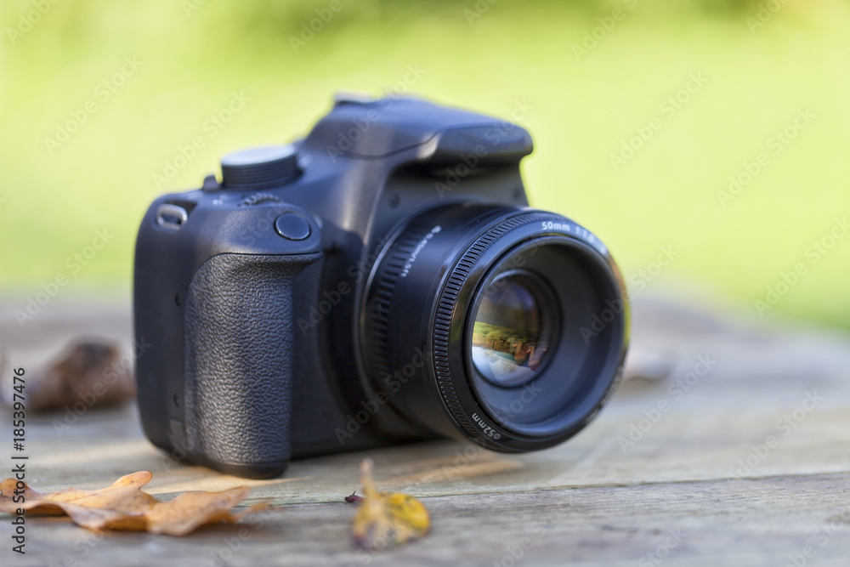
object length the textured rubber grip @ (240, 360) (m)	0.055
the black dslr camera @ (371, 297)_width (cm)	13.1
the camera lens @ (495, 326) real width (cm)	7.1
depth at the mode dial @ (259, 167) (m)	0.424
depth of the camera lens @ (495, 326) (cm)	41.8
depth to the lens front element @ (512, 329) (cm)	42.4
